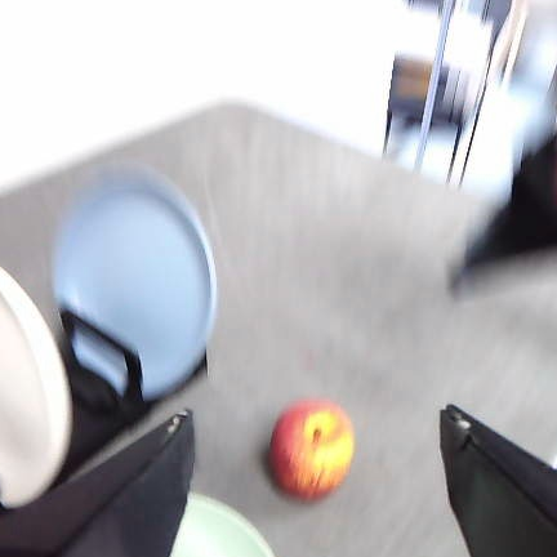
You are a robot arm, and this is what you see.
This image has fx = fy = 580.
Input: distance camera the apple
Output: ~49.0 cm
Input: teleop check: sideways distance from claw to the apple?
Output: 0.4 cm left
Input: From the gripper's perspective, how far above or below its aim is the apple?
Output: 20.3 cm down
